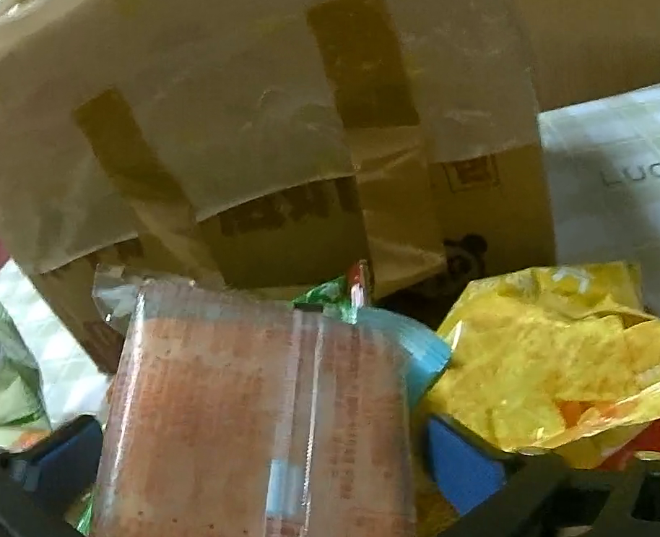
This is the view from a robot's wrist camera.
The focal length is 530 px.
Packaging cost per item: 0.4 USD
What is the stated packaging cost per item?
The stated packaging cost is 0.4 USD per item.
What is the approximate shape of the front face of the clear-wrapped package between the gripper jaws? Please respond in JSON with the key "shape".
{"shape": "rectangular"}
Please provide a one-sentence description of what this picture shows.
The picture shows a reddish-brown package in clear wrapping between the blue-padded jaws of a gripper, with a crinkled yellow packet and a taped carton on a pale checked surface behind it.
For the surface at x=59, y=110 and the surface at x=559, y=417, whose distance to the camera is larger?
The surface at x=59, y=110.
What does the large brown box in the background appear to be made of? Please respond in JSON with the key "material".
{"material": "cardboard"}
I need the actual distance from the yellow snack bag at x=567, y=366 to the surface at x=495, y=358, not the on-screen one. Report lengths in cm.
2.3 cm.
